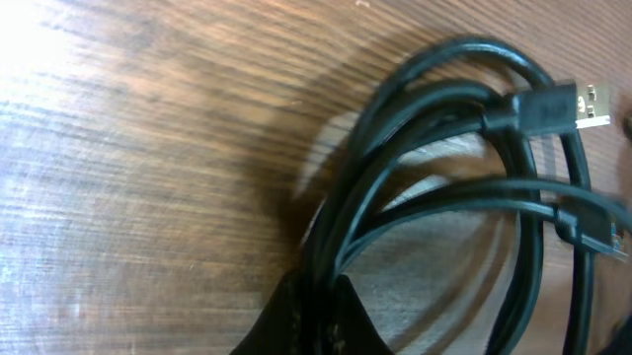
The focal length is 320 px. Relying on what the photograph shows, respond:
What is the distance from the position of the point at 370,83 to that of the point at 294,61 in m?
0.024

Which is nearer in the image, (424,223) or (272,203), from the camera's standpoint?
(272,203)

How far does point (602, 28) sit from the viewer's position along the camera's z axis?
0.125 metres

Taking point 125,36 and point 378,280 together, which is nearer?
point 125,36

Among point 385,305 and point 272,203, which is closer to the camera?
point 272,203

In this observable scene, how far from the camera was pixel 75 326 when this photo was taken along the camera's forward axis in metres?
0.081

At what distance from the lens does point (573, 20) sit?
118mm

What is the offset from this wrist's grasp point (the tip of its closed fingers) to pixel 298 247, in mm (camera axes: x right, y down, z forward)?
(-5, -12, 4)

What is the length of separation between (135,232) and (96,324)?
1.09 inches

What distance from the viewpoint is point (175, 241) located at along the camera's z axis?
0.085 meters

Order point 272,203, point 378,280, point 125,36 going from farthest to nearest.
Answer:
point 378,280 → point 272,203 → point 125,36

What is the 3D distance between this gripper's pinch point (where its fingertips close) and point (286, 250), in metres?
0.014

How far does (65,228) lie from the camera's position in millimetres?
75

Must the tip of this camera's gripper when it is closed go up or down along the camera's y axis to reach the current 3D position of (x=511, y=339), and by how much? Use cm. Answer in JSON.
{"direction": "down", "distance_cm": 3.6}

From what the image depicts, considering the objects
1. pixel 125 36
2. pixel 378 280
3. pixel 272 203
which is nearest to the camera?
pixel 125 36

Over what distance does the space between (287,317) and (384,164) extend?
0.049 m

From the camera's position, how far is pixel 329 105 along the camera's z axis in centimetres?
9.2

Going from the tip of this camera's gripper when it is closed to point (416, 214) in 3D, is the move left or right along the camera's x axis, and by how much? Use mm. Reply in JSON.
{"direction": "right", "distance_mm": 33}

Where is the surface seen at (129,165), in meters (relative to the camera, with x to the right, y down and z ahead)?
(-0.045, -0.003, 0.077)

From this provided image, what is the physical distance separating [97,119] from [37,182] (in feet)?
0.063

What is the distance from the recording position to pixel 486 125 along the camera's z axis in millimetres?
104

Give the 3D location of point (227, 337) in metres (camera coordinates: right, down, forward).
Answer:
(-0.027, 0.049, 0.098)

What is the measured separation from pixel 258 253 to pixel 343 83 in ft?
0.183

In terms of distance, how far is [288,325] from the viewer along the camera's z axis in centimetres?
6.5

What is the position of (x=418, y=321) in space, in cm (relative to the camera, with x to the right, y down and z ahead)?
(4.1, 5.8, 12.8)

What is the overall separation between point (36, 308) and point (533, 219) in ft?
0.539

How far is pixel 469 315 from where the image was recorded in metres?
0.139
